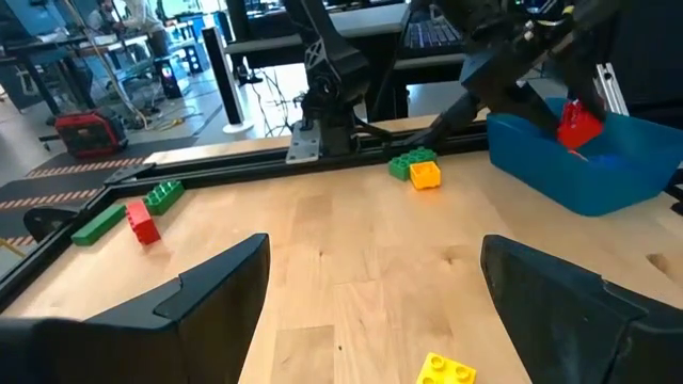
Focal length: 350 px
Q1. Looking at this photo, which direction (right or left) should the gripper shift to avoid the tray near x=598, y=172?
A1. left

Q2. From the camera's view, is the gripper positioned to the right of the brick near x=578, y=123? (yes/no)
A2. no

